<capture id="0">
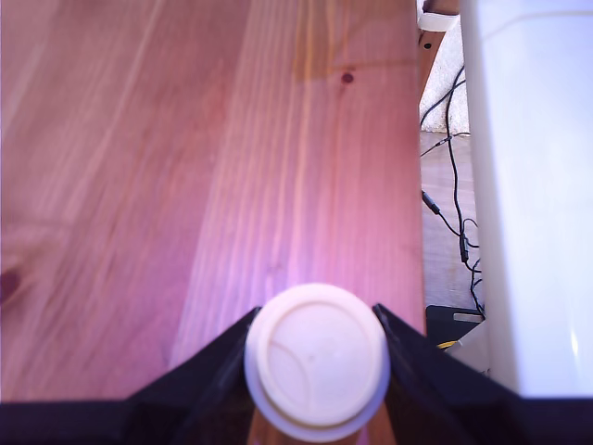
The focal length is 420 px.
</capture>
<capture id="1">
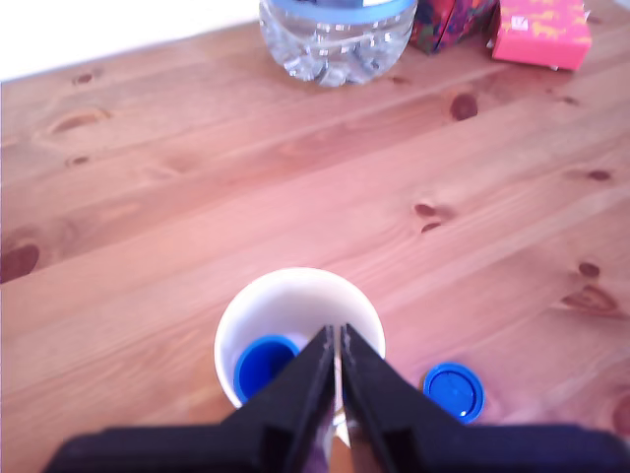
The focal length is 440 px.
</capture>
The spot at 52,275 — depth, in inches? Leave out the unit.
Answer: 12.6
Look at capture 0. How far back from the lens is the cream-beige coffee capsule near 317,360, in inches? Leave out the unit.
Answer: 3.9
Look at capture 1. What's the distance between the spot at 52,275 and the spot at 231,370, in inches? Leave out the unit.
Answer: 7.3
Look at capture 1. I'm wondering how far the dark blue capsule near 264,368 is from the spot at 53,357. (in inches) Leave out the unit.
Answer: 6.0
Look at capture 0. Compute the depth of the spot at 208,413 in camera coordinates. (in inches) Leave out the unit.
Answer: 3.1
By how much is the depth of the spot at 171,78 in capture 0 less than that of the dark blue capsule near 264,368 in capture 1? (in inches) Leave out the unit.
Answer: 1.5
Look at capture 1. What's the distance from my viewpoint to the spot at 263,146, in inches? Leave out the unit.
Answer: 15.7
